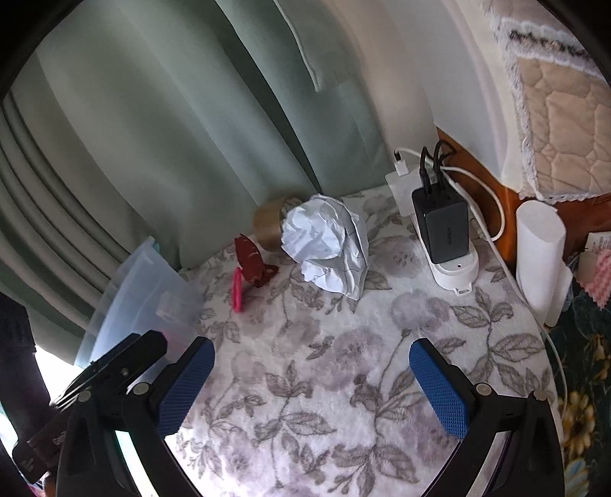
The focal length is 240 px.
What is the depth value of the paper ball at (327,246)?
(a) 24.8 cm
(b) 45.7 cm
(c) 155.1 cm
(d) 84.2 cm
a
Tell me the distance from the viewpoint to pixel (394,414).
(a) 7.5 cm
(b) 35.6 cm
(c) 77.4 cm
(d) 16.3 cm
d
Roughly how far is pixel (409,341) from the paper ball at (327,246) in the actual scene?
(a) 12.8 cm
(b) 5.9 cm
a
